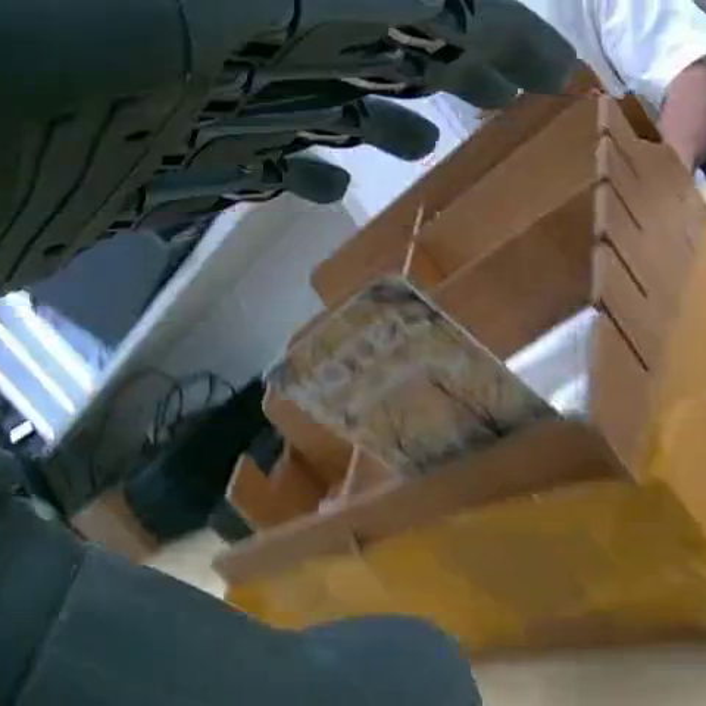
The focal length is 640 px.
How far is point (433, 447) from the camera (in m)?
0.155
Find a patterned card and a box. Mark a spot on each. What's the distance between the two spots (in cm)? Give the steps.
Patterned card: pixel (403, 375), depth ~ 14.0 cm
Box: pixel (683, 443), depth ~ 13.9 cm
Difference in the image plane ~ 6.3 cm
Depth difference = 14.0 - 13.9 = 0.1 cm
Total distance = sqrt(difference in the image plane**2 + depth difference**2) = sqrt(6.3**2 + 0.1**2) = 6.3 cm
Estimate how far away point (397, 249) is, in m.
0.287
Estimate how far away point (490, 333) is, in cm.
22.1
